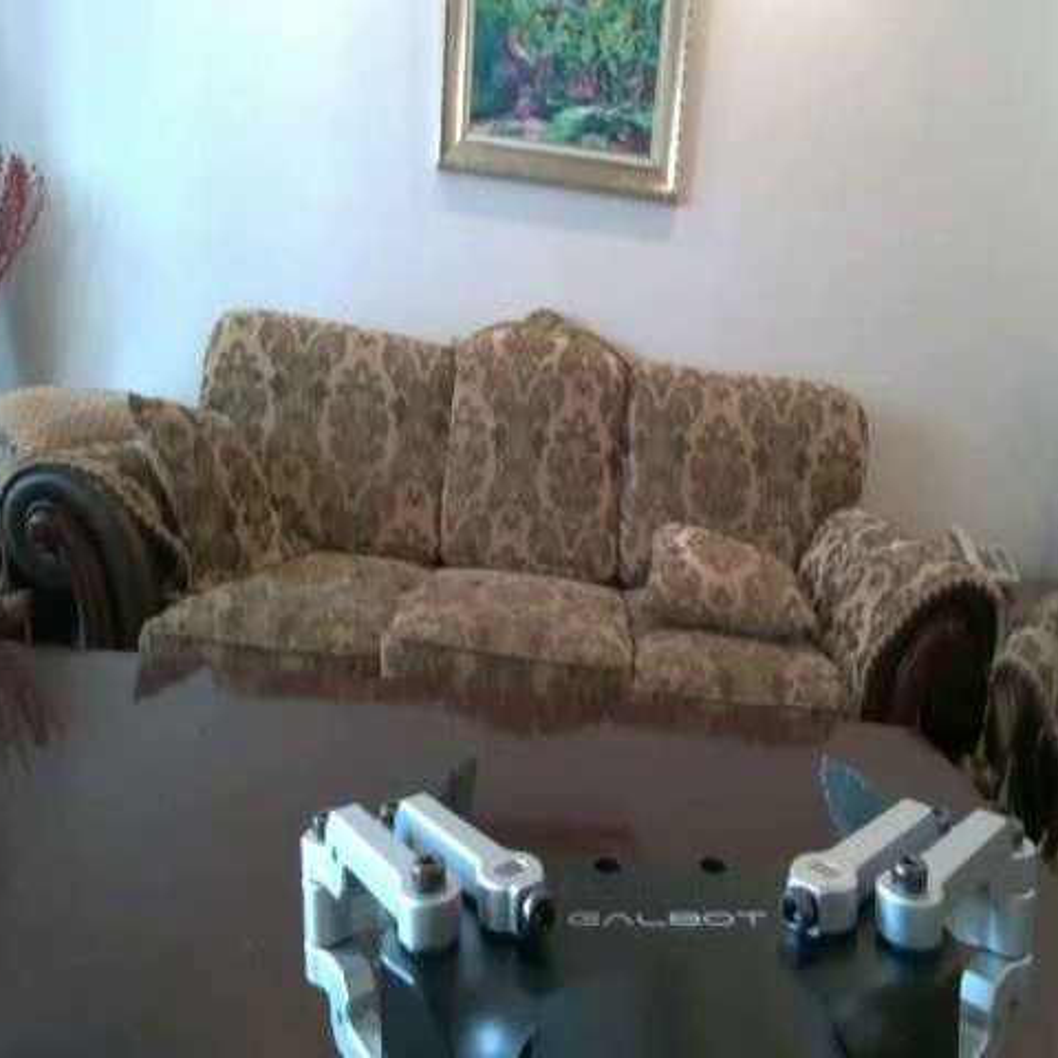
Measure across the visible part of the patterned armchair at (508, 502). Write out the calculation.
Physical size ≈ 205.9 cm
Endpoints: (80, 451), (949, 555)
Apparent size = √((949 − 80)² + (555 − 451)²) = 875 px
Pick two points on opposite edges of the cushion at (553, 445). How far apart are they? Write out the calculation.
Physical size ≈ 51.4 cm
Endpoints: (453, 439), (621, 450)
Apparent size = √((621 − 453)² + (450 − 439)²) = 168 px
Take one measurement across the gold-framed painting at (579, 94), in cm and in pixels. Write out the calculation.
Physical size ≈ 78.8 cm
Endpoints: (445, 87), (685, 100)
Apparent size = √((685 − 445)² + (100 − 87)²) = 240 px
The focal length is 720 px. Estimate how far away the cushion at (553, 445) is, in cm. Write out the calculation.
Distance from the camera = focal length × physical size ÷ apparent size = 720 × 51.4 ÷ 168 = 220.3 cm
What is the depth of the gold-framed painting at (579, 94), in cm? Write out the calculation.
Distance from the camera = focal length × physical size ÷ apparent size = 720 × 78.8 ÷ 240 = 236.4 cm
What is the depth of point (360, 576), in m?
1.920
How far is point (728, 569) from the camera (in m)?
1.849
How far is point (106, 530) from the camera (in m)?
1.593
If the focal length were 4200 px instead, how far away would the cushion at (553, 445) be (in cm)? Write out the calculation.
Distance from the camera = focal length × physical size ÷ apparent size = 4200 × 51.4 ÷ 168 = 1285.0 cm
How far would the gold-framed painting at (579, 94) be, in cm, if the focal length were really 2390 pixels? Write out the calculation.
Distance from the camera = focal length × physical size ÷ apparent size = 2390 × 78.8 ÷ 240 = 784.7 cm
